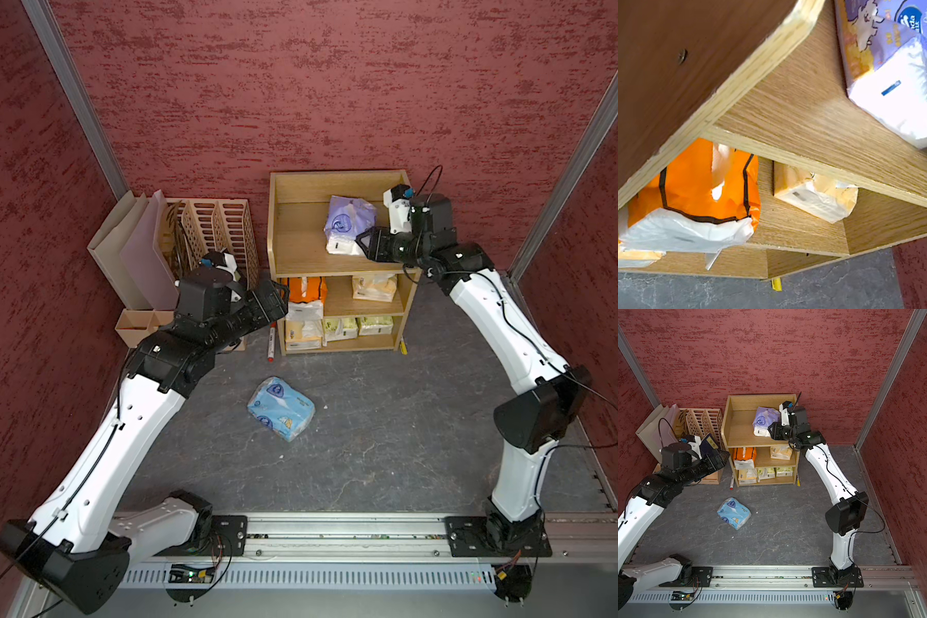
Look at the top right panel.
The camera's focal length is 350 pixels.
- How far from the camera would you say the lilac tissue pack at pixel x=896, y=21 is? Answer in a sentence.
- Measured from the camera, the lilac tissue pack at pixel x=896, y=21 is 241 mm away.
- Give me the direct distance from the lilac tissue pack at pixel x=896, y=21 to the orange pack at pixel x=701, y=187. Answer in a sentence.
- The distance separating the lilac tissue pack at pixel x=896, y=21 and the orange pack at pixel x=701, y=187 is roughly 166 mm.
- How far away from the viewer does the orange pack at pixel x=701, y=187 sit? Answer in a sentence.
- In camera coordinates, the orange pack at pixel x=701, y=187 has a depth of 240 mm.
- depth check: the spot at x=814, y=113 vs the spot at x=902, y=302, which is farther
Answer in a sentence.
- Of the two, the spot at x=814, y=113 and the spot at x=902, y=302, the farther is the spot at x=902, y=302.
